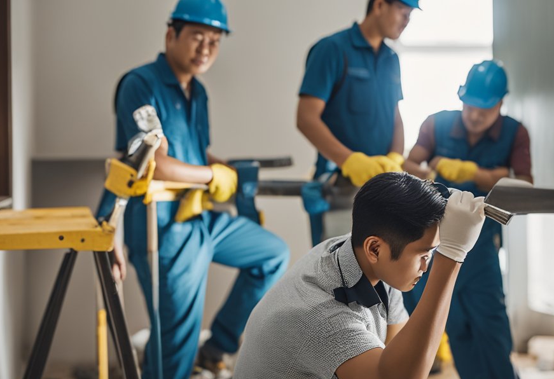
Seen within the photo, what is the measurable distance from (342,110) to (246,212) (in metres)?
0.51

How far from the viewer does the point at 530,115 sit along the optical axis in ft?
8.76

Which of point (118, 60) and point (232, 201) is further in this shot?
point (118, 60)

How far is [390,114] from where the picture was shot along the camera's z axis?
274 cm

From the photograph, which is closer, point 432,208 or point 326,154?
point 432,208

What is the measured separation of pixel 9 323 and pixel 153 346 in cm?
76

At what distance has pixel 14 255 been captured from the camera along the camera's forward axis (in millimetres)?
2981

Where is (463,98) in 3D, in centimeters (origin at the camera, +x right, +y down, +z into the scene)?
(66, -32, 261)

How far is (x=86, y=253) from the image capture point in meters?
3.74

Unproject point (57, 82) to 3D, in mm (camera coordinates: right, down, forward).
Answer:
(-1077, -526, 3532)

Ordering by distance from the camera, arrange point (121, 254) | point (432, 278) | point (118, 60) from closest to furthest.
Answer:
1. point (432, 278)
2. point (121, 254)
3. point (118, 60)

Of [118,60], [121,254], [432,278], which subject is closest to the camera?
[432,278]

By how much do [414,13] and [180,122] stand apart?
7.44 feet

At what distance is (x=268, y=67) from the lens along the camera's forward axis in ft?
12.0

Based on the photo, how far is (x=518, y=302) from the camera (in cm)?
400

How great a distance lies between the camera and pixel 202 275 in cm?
253

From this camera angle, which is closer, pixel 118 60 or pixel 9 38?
pixel 9 38

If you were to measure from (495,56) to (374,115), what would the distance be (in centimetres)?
73

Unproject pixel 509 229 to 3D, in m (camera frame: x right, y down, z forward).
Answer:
(1.16, 0.20, 3.73)

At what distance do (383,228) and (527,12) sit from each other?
5.08ft

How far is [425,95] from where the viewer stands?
4.42 metres

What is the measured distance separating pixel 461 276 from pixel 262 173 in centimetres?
161

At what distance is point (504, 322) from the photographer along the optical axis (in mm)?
2427
